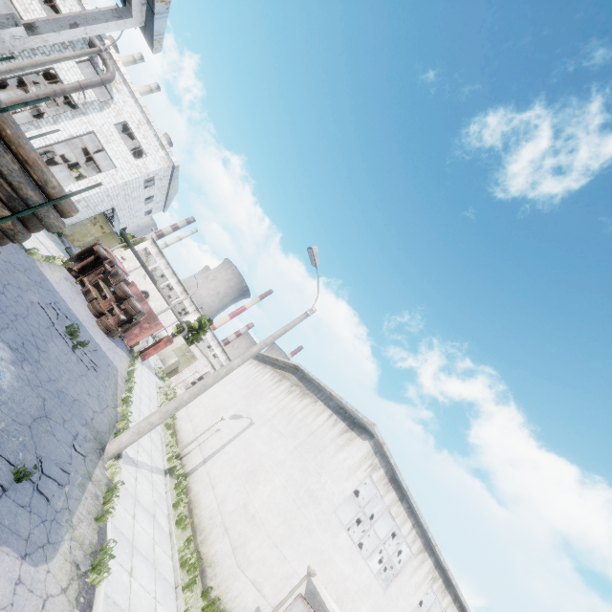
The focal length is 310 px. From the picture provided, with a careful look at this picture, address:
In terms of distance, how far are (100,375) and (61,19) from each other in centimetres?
1303

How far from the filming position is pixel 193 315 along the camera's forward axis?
6619 centimetres

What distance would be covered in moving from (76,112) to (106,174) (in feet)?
15.0

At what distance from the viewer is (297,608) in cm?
1124

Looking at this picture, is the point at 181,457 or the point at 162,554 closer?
the point at 162,554

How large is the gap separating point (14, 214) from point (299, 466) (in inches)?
493

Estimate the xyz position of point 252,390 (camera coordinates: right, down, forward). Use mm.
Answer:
(-3707, 5912, 21375)

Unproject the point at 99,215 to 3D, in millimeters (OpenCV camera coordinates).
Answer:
(-19761, -8666, 29344)

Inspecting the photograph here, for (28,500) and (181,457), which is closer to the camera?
(28,500)

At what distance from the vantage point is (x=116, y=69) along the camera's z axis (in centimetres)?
2366

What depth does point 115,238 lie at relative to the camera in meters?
35.5

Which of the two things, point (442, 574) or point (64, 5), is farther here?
point (64, 5)

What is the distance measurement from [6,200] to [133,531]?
881 cm

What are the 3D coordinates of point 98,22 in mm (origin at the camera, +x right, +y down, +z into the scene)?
(-5730, -7847, 8469)

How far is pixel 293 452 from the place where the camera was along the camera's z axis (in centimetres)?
1409

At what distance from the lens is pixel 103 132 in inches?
926

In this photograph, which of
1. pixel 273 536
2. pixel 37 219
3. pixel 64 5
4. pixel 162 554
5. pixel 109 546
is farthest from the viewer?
pixel 64 5

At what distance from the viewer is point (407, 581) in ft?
47.3

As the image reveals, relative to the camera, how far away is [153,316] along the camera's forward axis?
1078 inches

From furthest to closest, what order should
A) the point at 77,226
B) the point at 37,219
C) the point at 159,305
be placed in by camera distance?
the point at 159,305, the point at 77,226, the point at 37,219

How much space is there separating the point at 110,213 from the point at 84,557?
1281 inches

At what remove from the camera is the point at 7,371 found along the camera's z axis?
782 centimetres

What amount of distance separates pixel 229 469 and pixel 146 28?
17551mm
